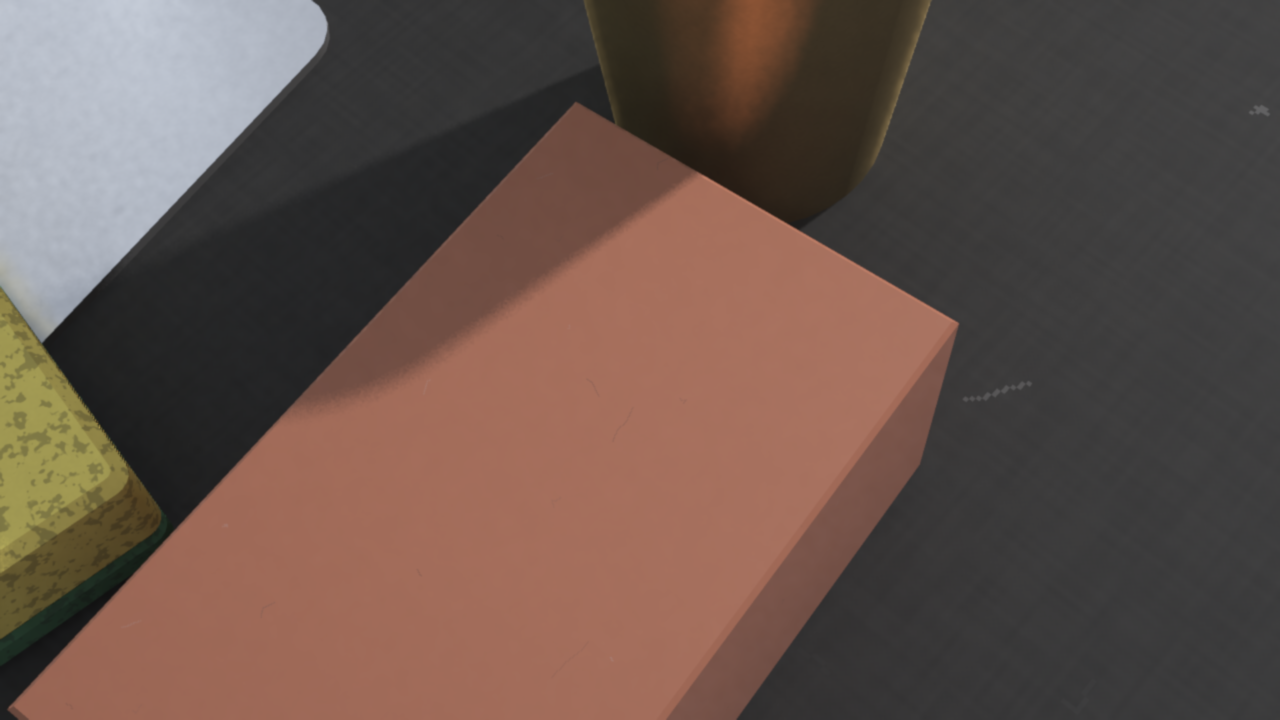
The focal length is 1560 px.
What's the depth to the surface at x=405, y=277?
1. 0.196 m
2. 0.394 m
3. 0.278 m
3
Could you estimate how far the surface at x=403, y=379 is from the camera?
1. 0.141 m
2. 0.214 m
2
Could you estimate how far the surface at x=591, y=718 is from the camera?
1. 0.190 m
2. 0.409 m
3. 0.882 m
1
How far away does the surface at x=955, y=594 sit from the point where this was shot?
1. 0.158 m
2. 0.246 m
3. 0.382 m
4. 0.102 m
2
